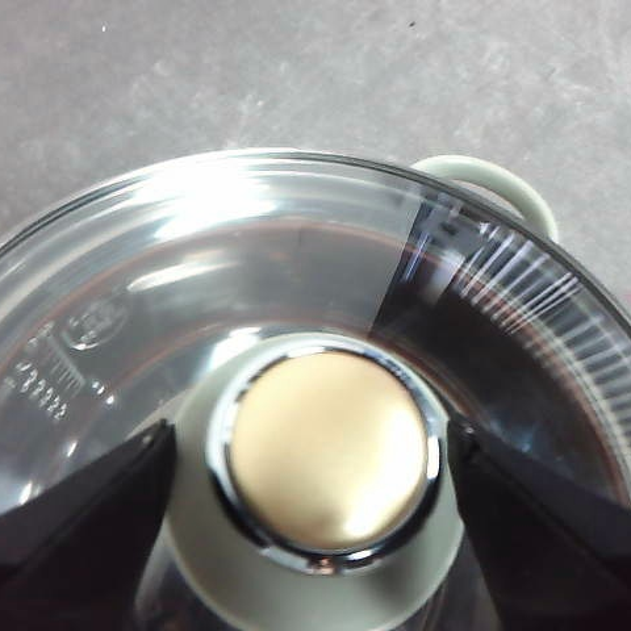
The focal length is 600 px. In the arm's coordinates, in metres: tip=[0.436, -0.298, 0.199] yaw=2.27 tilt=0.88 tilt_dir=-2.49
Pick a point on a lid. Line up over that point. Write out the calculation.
Lid: at (78, 335)
Spot straight below the gripper: (310, 436)
Error right in the image ≈ -0.079 m
Error up in the image ≈ 0.057 m
Image right, in the arm's axes = (cos(yaw), sin(yaw)) = (cos(2.27), sin(2.27)) = (-0.644, 0.765)
Image up, in the arm's axes = (-sin(yaw), cos(yaw)) = (-0.765, -0.644)
Move = error right × image right + error up × image up = -0.079 × (-0.644, 0.765) + 0.057 × (-0.765, -0.644) = (0.007, -0.097) m
Target = tip + move = (0.436, -0.298) + (0.007, -0.097) = (0.443, -0.395) m
Distance to move = √(0.007² + (-0.097)²) = 0.097 m
Lined up to begin with (within 0.02 m)? 0.097 ≥ 0.02, so no
